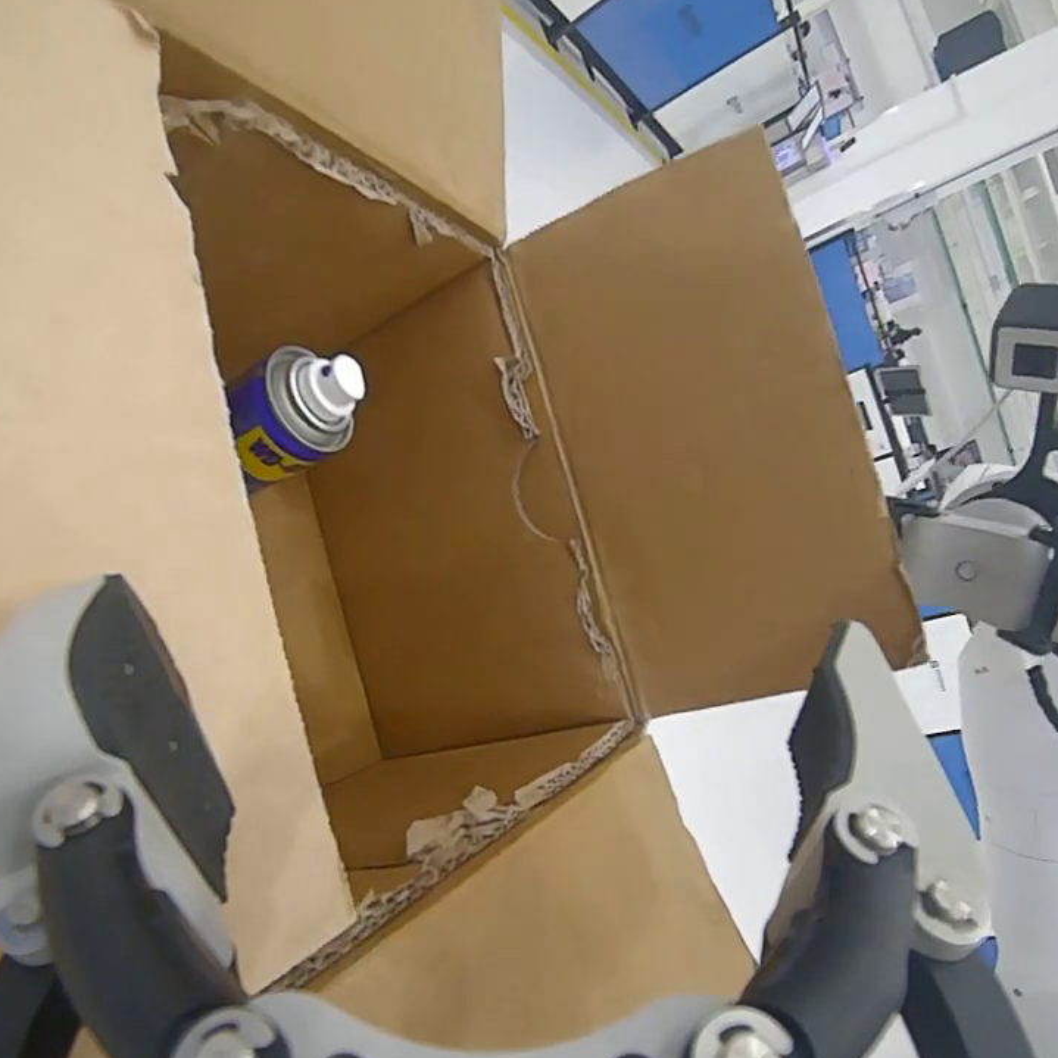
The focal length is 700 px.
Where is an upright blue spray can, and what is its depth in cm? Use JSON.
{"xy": [292, 415], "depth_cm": 26.8}
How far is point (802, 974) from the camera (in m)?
0.070
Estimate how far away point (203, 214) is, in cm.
24.4
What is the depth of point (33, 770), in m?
0.079
